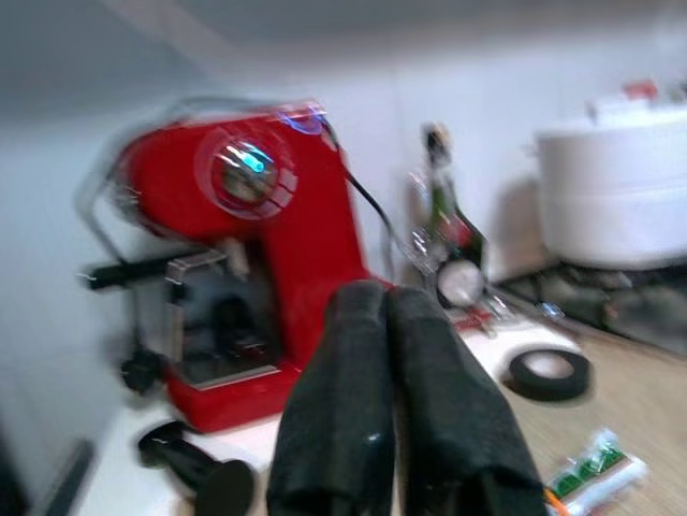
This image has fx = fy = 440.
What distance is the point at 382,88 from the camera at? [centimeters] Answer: 55.8 cm or so.
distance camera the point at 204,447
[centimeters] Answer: 36.7 cm from the camera.
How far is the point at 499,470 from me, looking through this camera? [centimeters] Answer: I'd say 5.8 cm.
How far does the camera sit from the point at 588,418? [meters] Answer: Looks like 0.315 m.
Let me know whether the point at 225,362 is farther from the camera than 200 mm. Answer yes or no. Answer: Yes.
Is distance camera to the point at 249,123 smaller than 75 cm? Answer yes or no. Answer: Yes.
